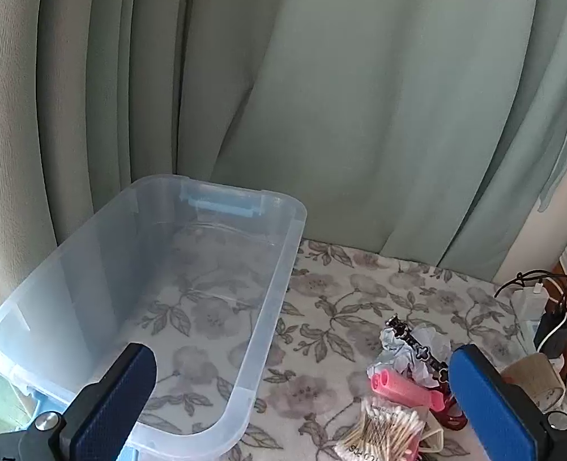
Find the depth of the spot at (444, 244).
Answer:
About 52.7 cm.
Range to the spot at (218, 276)?
Answer:
About 47.3 cm.
The spot at (476, 177) or the spot at (21, 357), farther from camera?
Answer:
The spot at (476, 177).
I want to know how far the spot at (252, 237) is from the camera.
Answer:
About 41.6 cm.
How far away does the spot at (75, 277) sit from the point where this was shot?
Answer:
About 28.4 cm.
